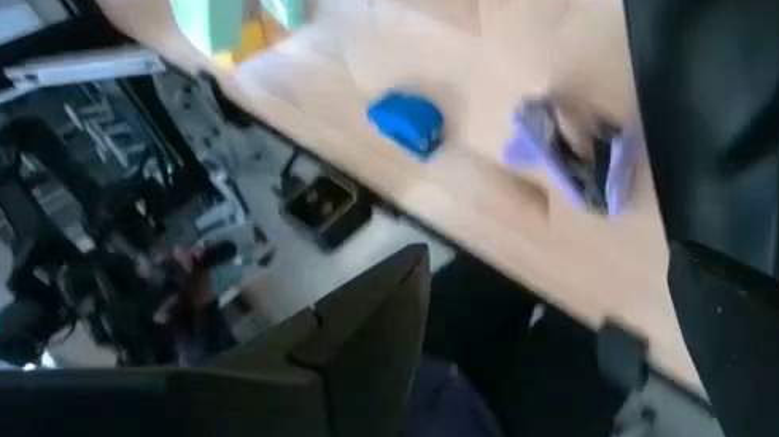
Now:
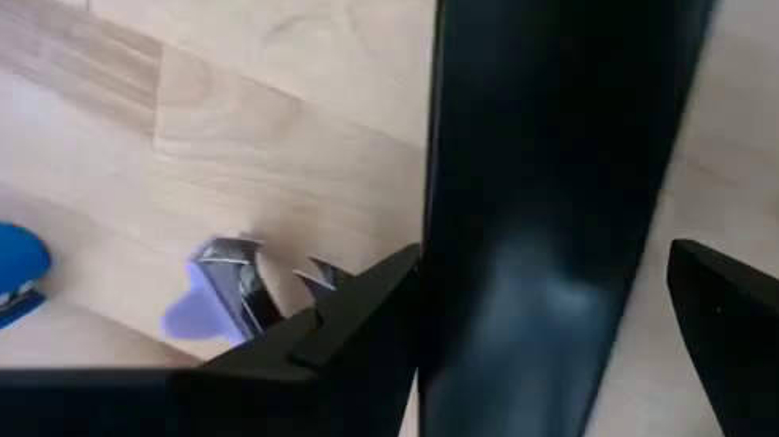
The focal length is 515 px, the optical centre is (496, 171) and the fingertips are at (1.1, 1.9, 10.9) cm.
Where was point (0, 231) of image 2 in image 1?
[416, 102]
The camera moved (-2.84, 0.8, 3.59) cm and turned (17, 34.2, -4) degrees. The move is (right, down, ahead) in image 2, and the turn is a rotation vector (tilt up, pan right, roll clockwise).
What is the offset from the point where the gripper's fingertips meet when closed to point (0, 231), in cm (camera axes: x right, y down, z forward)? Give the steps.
Same point in image 1: (416, 102)
Lens distortion: small, but the parallax is too slight for a reliable depth
Estimated depth: about 14.9 cm
Right of the camera: about -14.5 cm
Down from the camera: about 1.8 cm
Offset = (right, down, depth) - fingertips = (-14.5, 1.8, 14.9) - (1.1, 1.9, 10.9) = (-15.6, -0.1, 4.0) cm
Would closing now pinch that exact spot? no
